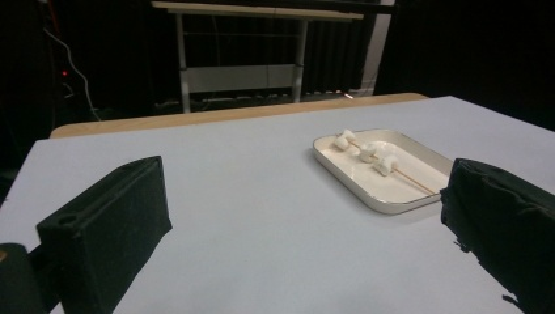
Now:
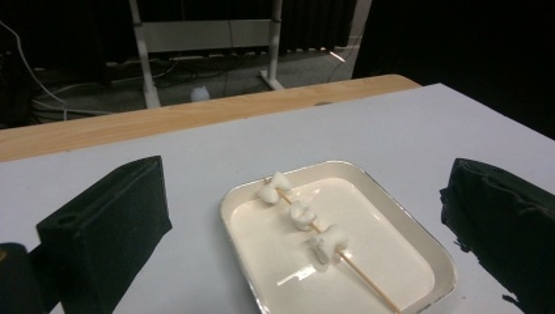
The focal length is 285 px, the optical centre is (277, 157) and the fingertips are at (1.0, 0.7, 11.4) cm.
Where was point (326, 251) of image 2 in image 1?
[386, 166]
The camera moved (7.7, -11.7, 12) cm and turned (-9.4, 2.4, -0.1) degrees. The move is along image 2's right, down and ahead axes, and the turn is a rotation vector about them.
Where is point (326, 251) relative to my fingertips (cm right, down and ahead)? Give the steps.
Same point in image 1: (386, 166)
Lens distortion: small
Corrected for the turn = (386, 166) rotated by (9.4, -2.4, 0.1) degrees = (373, 119)
Parallax in y = 119 − 251 = -132 px
Pixels from centre = 119 − 157 = -38 px
Depth = (focal length × move down − pixels from centre × move ahead) ÷ parallax = (285 × (-11.7) − (-38) × 12) ÷ (-132) = (-3334.5 − (-456)) ÷ (-132) = -2878.5 ÷ (-132) = 21.8 cm
Right of the camera = (x − centre x) × depth ÷ focal length = (326 − 277) × 21.8 ÷ 285 = 3.7 cm
Down from the camera = (y − centre y) × depth ÷ focal length = (251 − 157) × 21.8 ÷ 285 = 7.2 cm
Offset = (right, down, depth) − fingertips = (3.7, 7.2, 21.8) − (1.0, 0.7, 11.4) = (2.7, 6.5, 10.4) cm
If I closed now, would that point be between the fingertips? no
